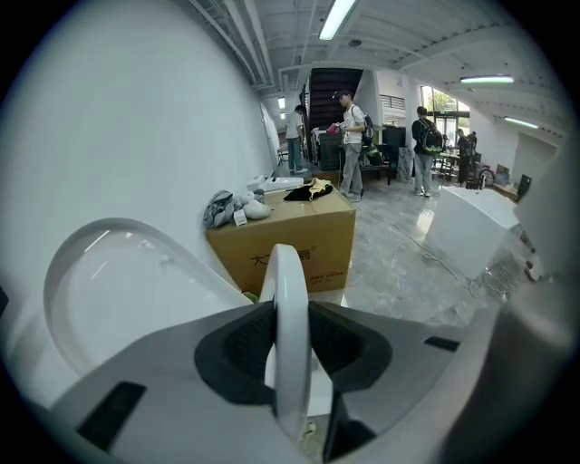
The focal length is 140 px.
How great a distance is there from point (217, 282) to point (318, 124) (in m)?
5.237

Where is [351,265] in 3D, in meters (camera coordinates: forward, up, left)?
(1.161, -0.291, -0.551)

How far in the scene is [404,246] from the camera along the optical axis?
1.178m

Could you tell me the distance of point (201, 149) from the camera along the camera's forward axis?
0.711 meters

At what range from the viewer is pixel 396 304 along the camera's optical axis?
2.519 ft

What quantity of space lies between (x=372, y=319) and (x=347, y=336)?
0.68 inches

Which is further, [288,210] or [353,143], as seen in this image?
[353,143]

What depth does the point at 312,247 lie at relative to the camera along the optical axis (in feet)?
2.422

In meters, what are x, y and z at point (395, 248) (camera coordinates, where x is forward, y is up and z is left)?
(1.194, -0.162, -1.076)

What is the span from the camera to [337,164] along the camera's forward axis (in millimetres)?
3074

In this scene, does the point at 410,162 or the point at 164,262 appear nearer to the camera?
the point at 164,262

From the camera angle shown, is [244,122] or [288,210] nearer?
[288,210]

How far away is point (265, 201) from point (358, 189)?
6.762ft

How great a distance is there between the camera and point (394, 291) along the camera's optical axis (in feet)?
2.797

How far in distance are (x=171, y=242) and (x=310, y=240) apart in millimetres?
590

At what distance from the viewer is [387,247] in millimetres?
1227

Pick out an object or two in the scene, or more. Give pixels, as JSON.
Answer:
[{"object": "toilet seat", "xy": [288, 271]}]

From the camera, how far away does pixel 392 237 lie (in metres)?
1.329
